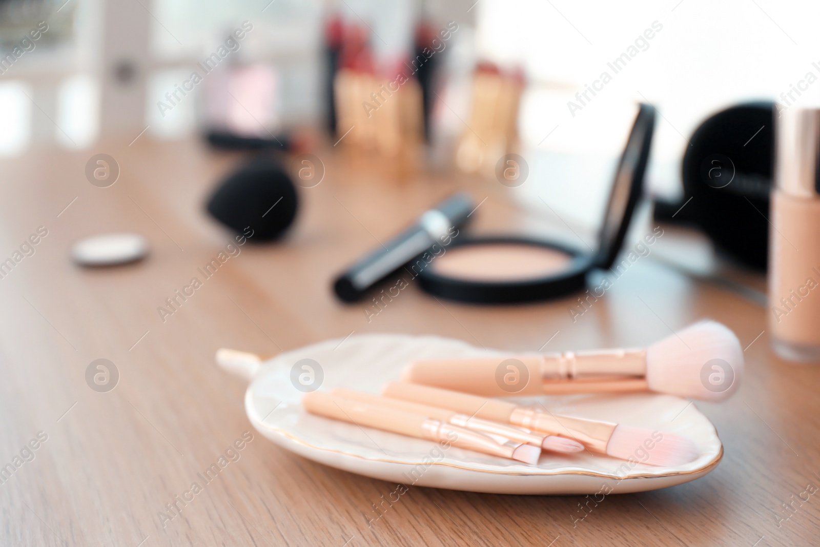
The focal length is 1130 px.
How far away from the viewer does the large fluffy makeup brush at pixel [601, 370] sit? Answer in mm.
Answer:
Estimated at 428 mm.
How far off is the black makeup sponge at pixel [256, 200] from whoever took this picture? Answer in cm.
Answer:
The camera is 66.2 cm from the black makeup sponge at pixel [256, 200].
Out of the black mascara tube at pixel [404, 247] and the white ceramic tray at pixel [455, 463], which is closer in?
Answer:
Closer: the white ceramic tray
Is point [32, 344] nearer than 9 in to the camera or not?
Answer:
no
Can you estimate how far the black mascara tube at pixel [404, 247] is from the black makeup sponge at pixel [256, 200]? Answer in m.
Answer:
Estimated: 0.105 m.
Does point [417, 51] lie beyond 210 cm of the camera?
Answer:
no
